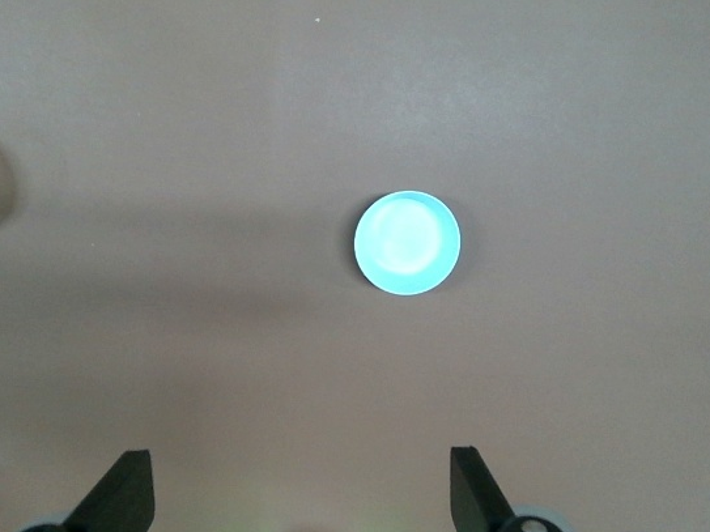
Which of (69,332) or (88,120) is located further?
(69,332)

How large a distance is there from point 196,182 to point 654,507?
74.9cm

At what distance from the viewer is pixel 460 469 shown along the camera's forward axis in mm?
138

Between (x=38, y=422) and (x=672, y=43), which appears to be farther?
(x=38, y=422)

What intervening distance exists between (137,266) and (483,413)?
483mm

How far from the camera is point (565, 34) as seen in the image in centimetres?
56.7

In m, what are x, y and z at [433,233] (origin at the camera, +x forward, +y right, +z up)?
(0.606, 0.093, 0.039)

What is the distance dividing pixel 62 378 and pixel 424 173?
538 mm

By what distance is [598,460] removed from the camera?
0.686 metres

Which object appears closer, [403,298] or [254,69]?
[254,69]

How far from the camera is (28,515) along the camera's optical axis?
2.286 feet

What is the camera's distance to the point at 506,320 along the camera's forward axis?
64.1 centimetres

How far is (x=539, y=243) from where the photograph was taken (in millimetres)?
619

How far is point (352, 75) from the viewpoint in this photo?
1.881 feet

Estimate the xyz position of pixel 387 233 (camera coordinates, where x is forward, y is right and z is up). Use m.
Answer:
(0.608, 0.039, 0.039)

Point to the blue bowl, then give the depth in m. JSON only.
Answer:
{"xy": [407, 241], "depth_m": 0.611}

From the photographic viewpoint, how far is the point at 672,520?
0.708 m

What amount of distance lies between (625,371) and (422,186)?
1.171ft
